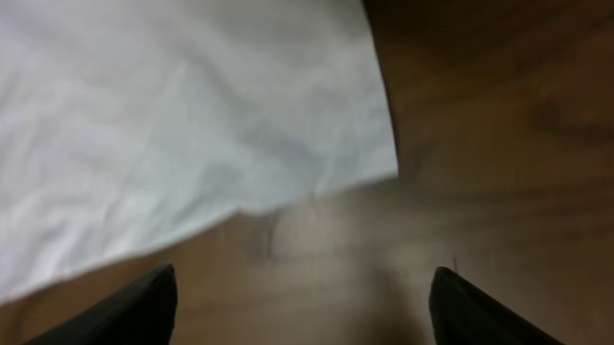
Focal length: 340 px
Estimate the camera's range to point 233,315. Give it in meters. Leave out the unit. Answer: 0.235
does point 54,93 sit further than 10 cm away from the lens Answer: yes
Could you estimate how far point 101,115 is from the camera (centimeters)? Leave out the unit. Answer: 19.4
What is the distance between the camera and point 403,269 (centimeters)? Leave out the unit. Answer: 20.5
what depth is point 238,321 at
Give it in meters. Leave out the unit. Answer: 0.237
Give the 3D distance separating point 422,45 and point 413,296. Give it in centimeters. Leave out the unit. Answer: 14.9
